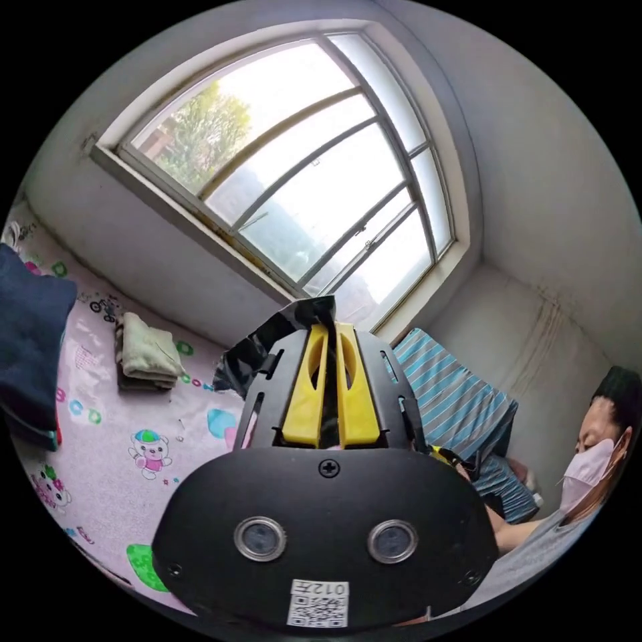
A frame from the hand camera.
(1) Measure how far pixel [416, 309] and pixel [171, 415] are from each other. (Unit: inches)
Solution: About 89.3 inches apart.
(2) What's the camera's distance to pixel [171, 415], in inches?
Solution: About 18.7 inches from the camera.
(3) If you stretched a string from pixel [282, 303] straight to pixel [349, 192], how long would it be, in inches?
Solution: 38.1 inches
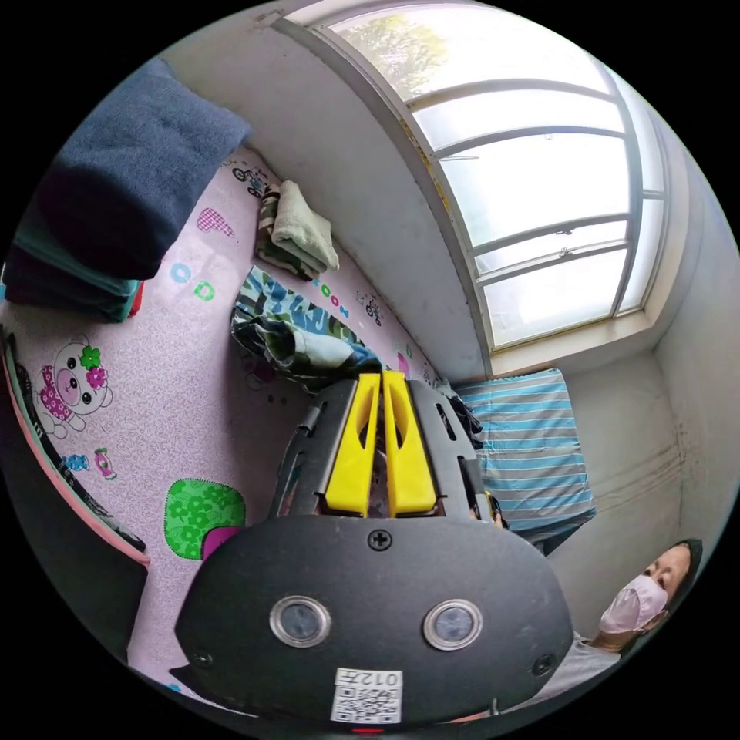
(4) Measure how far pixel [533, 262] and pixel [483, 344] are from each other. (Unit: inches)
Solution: About 27.6 inches apart.
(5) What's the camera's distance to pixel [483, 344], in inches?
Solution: About 58.2 inches from the camera.
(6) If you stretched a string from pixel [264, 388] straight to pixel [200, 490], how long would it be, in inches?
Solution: 9.4 inches
